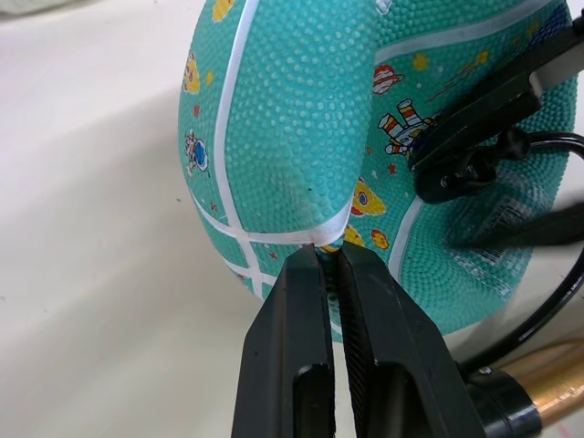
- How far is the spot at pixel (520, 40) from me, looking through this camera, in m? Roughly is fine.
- 0.13 m
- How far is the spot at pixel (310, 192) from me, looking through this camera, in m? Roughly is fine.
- 0.08 m
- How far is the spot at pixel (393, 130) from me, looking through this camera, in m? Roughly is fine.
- 0.15 m
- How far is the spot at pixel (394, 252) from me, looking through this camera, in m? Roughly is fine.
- 0.15 m
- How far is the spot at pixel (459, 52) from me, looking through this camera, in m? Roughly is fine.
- 0.13 m
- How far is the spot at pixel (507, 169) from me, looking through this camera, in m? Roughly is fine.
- 0.16 m
